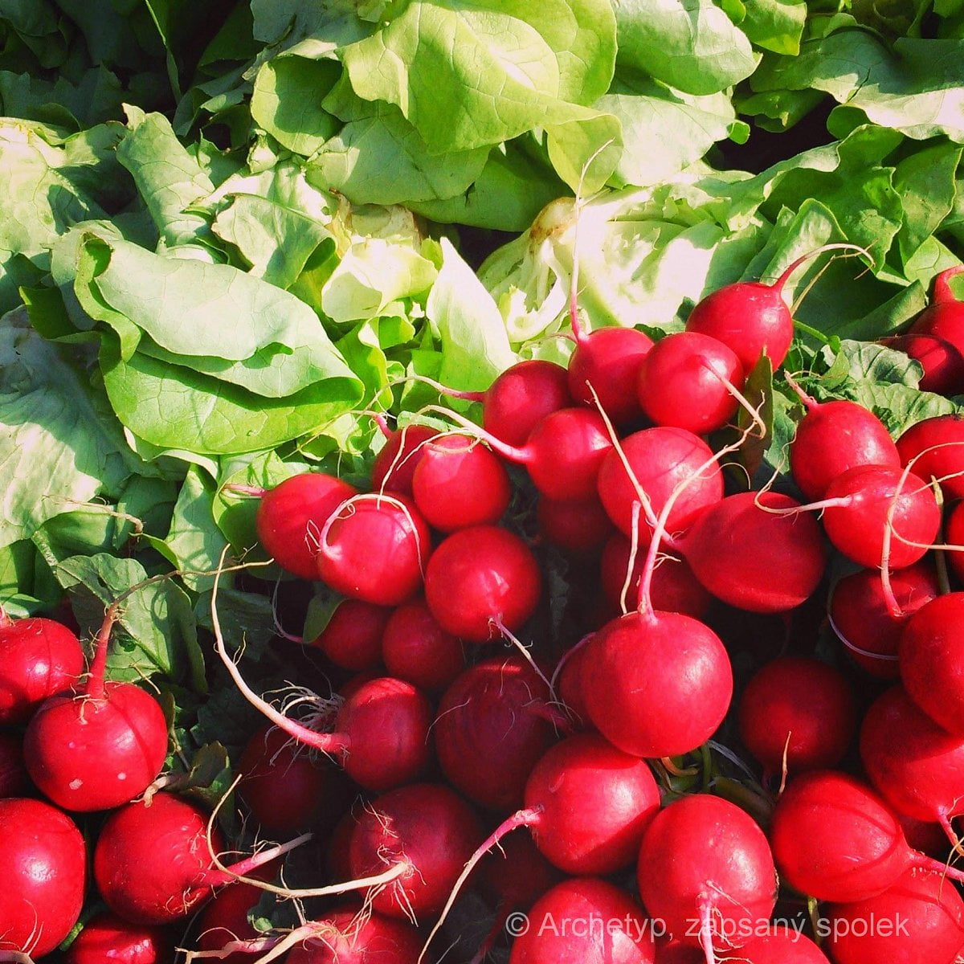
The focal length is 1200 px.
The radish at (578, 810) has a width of 3.1 cm.
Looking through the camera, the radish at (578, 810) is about 27.3 cm away.
